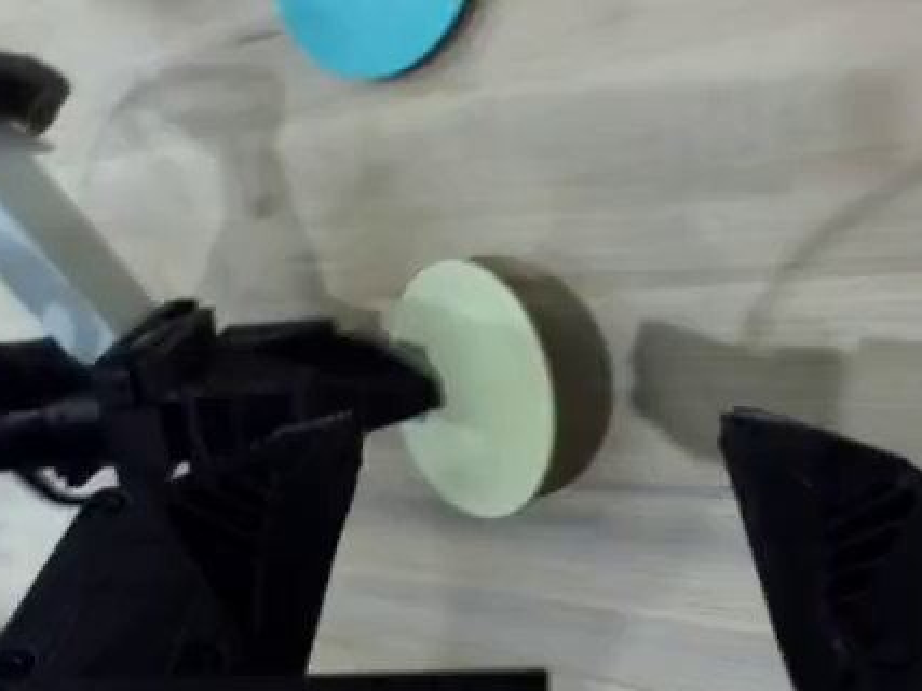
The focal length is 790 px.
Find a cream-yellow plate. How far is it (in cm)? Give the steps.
Pixel: (480, 445)
Opposite edges: (458, 262), (491, 517)
Apparent size = sqrt((491 - 458)**2 + (517 - 262)**2) = 257 px
Physical size ~ 11.1 cm
Distance from the camera = focal length * physical size / apparent size = 790 * 11.1 / 257 = 34.1 cm
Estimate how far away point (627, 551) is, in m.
0.347
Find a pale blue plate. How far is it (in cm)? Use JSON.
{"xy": [365, 39], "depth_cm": 36.0}
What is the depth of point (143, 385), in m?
0.297
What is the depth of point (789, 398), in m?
0.304
